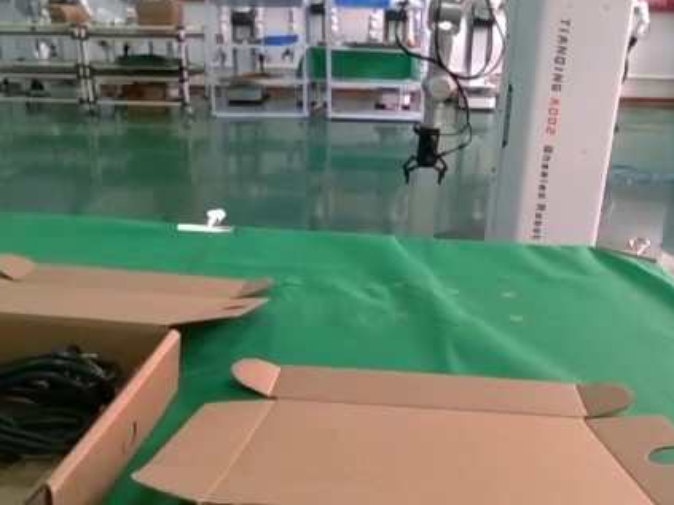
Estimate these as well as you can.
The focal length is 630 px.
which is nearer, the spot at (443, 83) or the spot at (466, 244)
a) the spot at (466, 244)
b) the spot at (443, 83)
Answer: a) the spot at (466, 244)
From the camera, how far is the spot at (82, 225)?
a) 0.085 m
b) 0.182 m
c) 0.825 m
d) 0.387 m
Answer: c) 0.825 m
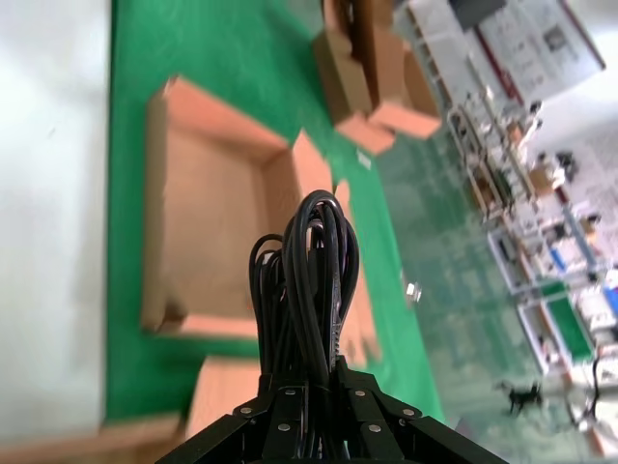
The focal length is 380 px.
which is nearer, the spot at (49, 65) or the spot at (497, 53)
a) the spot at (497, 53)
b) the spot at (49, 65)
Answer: b) the spot at (49, 65)
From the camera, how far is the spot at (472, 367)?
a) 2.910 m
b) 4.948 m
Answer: a) 2.910 m
